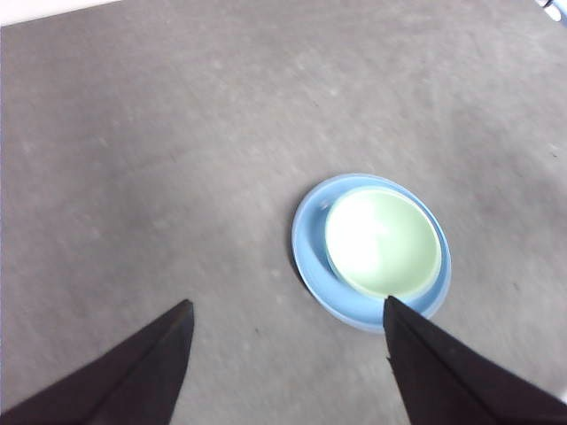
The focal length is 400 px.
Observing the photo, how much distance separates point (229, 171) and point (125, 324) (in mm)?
218

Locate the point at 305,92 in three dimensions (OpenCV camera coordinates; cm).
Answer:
(2.3, -18.1, 60.4)

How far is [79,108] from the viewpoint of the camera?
515 millimetres

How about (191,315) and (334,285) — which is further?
(334,285)

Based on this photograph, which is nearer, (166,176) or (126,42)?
(166,176)

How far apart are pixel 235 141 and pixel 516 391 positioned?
1.637 ft

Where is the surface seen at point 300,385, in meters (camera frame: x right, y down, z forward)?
(0.011, 0.182, 0.426)

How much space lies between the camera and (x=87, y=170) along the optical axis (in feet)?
1.579

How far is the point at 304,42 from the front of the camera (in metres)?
0.647

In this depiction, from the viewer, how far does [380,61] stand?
26.24 inches

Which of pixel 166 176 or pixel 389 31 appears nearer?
pixel 166 176

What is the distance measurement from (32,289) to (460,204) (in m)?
0.540

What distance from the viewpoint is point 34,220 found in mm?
444

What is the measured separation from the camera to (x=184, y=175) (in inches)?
19.85

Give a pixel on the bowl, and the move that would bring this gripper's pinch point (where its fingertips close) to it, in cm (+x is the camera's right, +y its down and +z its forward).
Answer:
(383, 242), offset (11.9, 0.8, 39.6)

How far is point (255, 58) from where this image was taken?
61.1 cm

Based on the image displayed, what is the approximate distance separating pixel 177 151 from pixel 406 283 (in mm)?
327

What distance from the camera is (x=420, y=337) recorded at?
94mm
